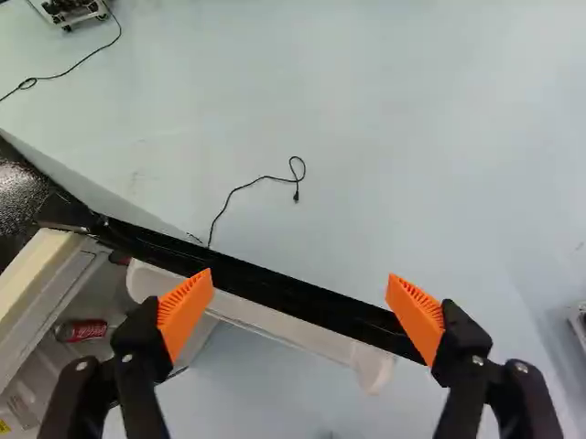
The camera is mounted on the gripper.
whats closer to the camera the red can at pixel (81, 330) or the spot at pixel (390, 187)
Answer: The red can at pixel (81, 330).
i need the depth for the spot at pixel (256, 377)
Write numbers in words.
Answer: Ninety-one centimetres.
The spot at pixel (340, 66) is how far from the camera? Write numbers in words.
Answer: One hundred fifty centimetres.
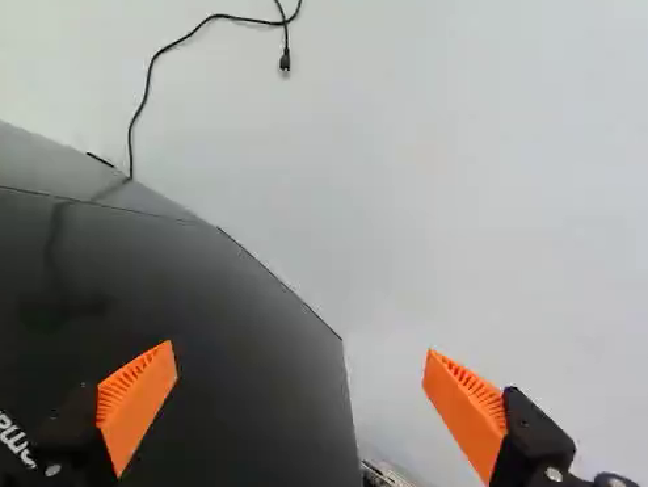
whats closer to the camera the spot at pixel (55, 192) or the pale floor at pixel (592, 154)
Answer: The spot at pixel (55, 192).
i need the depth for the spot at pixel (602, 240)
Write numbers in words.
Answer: Eighty-eight centimetres.
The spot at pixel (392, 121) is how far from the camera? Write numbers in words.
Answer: Eighty-nine centimetres.
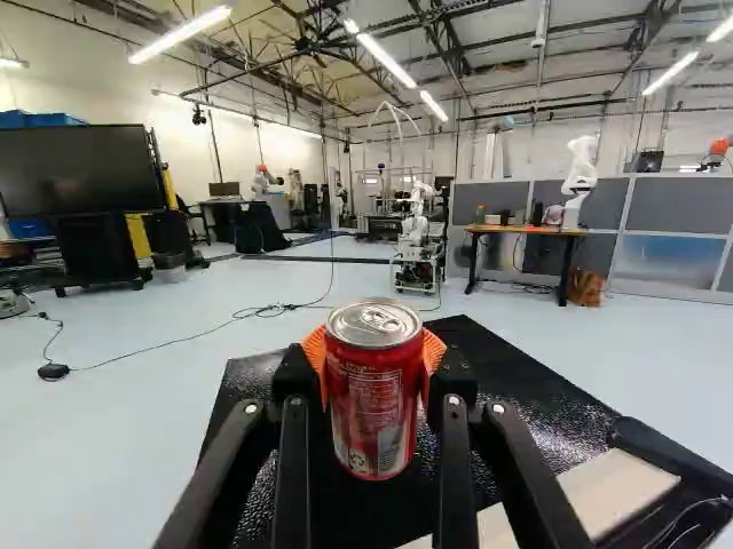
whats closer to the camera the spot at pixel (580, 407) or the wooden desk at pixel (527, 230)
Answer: The spot at pixel (580, 407).
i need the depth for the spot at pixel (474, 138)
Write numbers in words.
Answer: Seven hundred eleven centimetres.
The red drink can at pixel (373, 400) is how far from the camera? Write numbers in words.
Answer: Fifteen centimetres.
